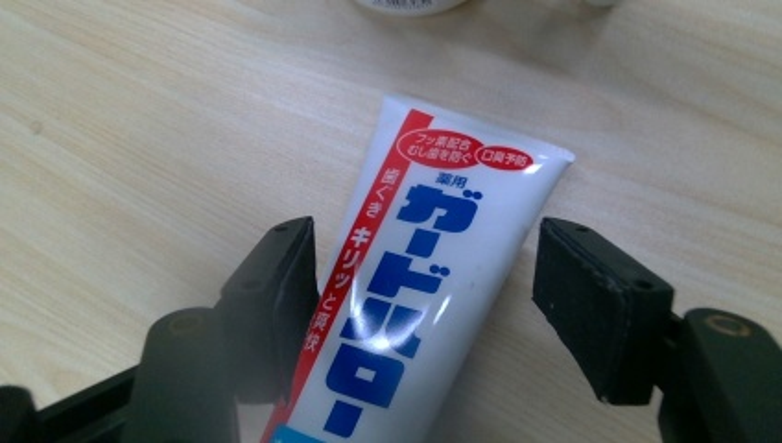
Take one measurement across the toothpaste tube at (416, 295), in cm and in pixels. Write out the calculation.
True size ≈ 4.4 cm
Endpoints: (331, 265), (482, 319)
Size in the image = √((482 − 331)² + (319 − 265)²) = 160 px
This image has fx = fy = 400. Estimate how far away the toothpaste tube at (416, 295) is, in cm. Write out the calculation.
Distance = focal length × true size ÷ size in the image = 400 × 4.4 ÷ 160 = 11.0 cm
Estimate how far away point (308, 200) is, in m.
0.14
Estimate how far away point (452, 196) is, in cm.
11.3
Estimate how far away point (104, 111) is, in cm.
15.9
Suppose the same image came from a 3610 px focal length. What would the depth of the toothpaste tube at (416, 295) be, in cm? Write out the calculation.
Distance = focal length × true size ÷ size in the image = 3610 × 4.4 ÷ 160 = 99.3 cm
